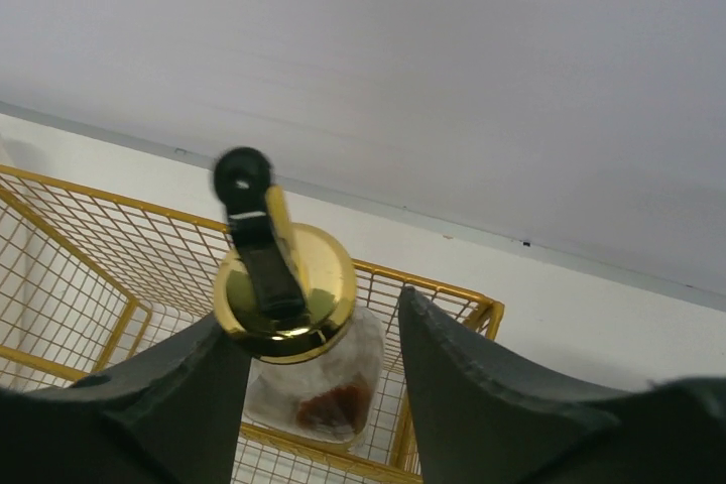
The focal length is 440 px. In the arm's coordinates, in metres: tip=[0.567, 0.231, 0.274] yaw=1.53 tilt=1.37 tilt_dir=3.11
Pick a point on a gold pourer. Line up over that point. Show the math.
Gold pourer: pixel (284, 291)
Going straight down, the gripper lands at: (327, 297)
Offset right in the image ≈ -0.006 m
Offset up in the image ≈ -0.020 m
Image right, in the arm's axes = (cos(yaw), sin(yaw)) = (cos(1.53), sin(1.53)) = (0.041, 0.999)
Image up, in the arm's axes = (-sin(yaw), cos(yaw)) = (-0.999, 0.041)
Move = offset right × image right + offset up × image up = -0.006 × (0.041, 0.999) + (-0.020) × (-0.999, 0.041) = (0.020, -0.007) m
Target = tip + move = (0.567, 0.231) + (0.020, -0.007) = (0.587, 0.224) m
Distance to move = √(0.020² + (-0.007)²) = 0.021 m
Lined up before moving (within 0.02 m)? 0.021 ≥ 0.02, so no
